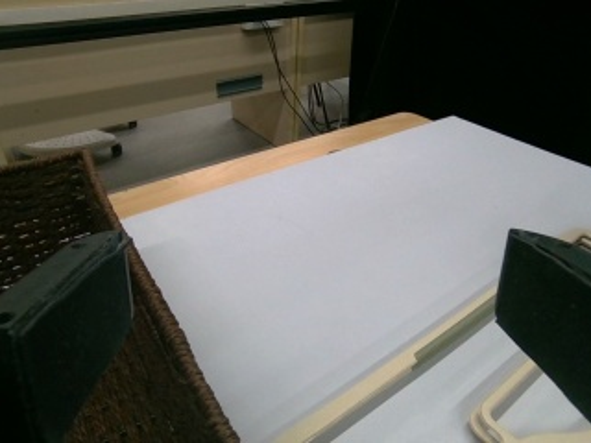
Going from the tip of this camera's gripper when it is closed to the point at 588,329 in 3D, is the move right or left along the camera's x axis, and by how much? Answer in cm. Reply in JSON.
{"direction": "right", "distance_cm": 4.8}

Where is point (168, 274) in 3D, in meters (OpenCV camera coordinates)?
(-0.121, 0.050, 0.376)

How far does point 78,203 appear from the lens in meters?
0.343

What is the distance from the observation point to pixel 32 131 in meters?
1.260

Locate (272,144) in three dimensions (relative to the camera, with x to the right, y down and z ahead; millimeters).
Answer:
(-118, -383, 2000)

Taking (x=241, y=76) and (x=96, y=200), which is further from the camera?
(x=241, y=76)

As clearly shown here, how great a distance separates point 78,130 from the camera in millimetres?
1355

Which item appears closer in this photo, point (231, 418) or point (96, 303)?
point (96, 303)

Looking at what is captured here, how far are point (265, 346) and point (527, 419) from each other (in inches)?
7.40

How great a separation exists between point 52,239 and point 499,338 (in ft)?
1.279

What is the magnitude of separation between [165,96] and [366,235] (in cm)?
129.2

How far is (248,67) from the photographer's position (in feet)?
5.299

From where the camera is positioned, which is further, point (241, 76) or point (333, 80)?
point (333, 80)

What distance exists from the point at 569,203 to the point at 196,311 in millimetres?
461

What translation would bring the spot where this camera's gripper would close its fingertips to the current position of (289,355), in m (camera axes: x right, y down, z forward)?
(-0.008, 0.096, 0.196)

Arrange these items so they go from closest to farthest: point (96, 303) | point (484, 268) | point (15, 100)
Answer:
point (96, 303) < point (484, 268) < point (15, 100)

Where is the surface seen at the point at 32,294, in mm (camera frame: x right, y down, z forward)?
(-43, 12, 63)

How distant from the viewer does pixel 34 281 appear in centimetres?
6.8

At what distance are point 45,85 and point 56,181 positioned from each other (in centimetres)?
115.2

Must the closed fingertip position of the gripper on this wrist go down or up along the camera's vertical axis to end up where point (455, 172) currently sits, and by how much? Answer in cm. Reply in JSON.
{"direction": "up", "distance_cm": 7.5}

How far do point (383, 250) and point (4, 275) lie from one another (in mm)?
354

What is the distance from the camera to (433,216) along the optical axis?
1.555 ft

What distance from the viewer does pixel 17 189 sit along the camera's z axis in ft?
1.013

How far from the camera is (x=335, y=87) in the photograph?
2.010 meters

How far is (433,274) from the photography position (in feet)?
1.291

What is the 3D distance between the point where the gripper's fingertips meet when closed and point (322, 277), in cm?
27.4

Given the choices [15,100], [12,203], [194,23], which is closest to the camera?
[12,203]
